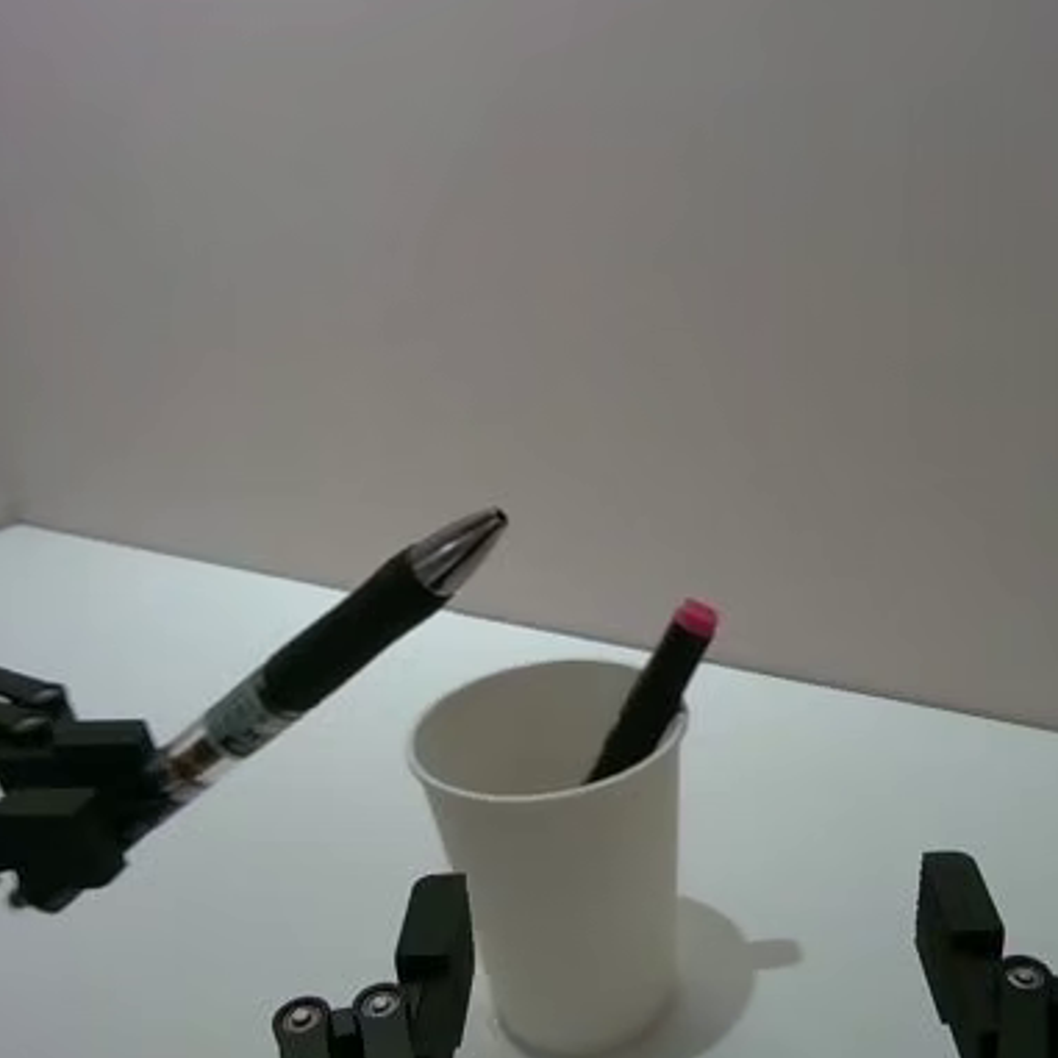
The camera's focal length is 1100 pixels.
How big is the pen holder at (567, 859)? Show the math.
Real size ≈ 13.0 cm
Edge pixels: (547, 665), (547, 1051)
Size in pixels = 1051 − 665 = 386 px
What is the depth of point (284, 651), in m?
0.19
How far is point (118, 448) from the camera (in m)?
0.82
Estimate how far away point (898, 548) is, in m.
0.53
